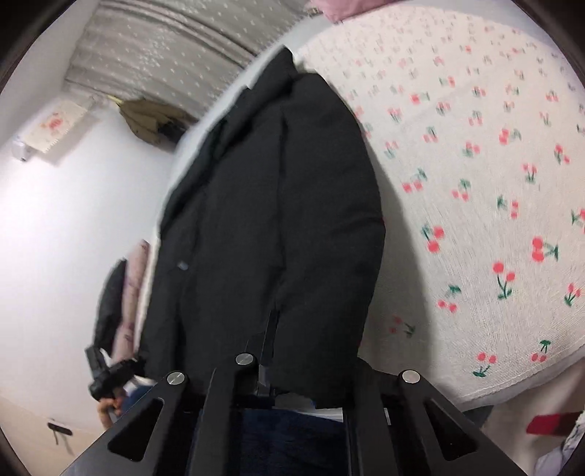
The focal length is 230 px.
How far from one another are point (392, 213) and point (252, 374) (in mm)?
115

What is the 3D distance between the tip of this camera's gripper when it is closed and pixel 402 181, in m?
0.11

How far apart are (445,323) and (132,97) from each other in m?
3.02

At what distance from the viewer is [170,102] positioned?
72.83 inches

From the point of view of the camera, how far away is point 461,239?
0.09m

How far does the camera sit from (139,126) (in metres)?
1.75

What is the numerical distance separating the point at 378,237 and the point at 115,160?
2.50m

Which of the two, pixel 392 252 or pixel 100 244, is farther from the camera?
pixel 100 244

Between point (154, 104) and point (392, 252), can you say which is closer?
point (392, 252)

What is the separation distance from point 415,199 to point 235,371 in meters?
0.13

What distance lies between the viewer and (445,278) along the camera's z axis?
9.5 centimetres

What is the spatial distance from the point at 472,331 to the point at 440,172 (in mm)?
92

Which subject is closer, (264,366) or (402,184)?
(264,366)

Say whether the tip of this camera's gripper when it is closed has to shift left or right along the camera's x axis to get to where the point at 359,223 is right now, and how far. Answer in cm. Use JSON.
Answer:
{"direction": "right", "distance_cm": 3.3}

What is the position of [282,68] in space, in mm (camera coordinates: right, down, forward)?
(-21, -347, 318)

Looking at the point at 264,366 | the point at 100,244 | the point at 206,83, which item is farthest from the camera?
the point at 206,83

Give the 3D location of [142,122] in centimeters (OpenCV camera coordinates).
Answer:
(-164.1, -143.5, 173.8)

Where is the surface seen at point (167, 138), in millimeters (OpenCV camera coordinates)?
(-1476, -1364, 2102)

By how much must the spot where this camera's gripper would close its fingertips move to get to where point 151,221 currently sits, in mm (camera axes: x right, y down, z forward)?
(-1289, -338, 1624)

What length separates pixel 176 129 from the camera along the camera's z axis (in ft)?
6.80

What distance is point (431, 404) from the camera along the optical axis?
52mm

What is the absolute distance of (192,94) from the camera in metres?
1.86

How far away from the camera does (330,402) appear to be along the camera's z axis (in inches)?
2.62

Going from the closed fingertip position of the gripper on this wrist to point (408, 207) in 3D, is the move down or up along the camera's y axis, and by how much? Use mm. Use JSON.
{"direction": "up", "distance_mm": 65}

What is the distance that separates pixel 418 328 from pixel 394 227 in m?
0.06

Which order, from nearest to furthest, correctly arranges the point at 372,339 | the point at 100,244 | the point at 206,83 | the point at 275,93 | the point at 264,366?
the point at 264,366 < the point at 372,339 < the point at 275,93 < the point at 100,244 < the point at 206,83

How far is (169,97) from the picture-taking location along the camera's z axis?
1797mm
